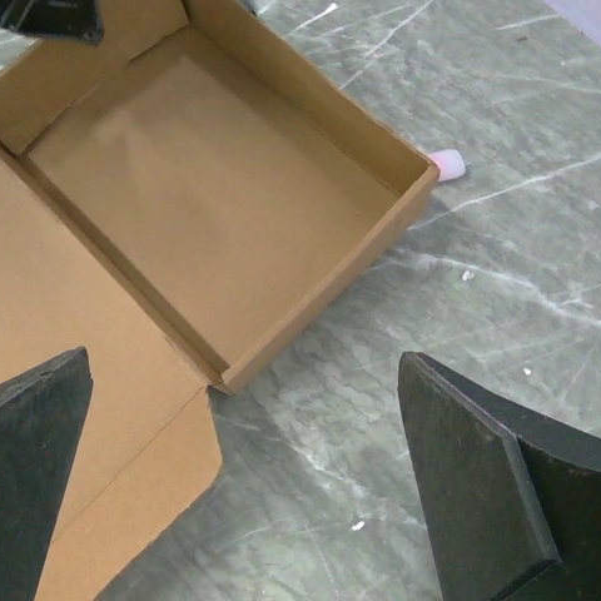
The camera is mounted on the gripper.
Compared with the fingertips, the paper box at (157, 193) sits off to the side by 7.5 cm left.
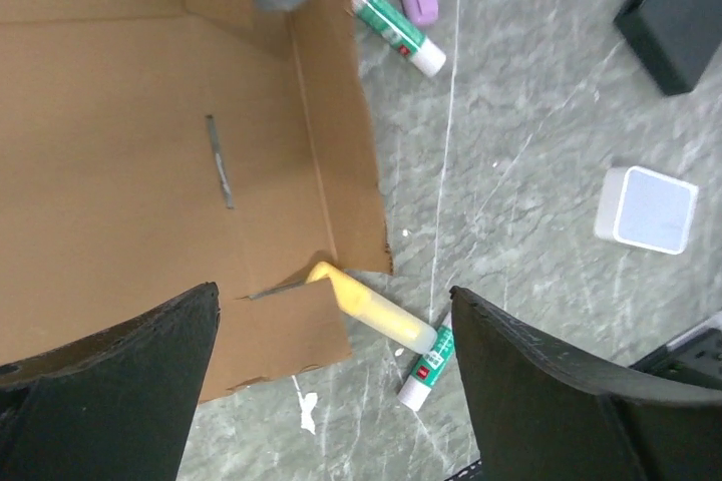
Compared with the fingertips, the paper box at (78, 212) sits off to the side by 15.5 cm left.
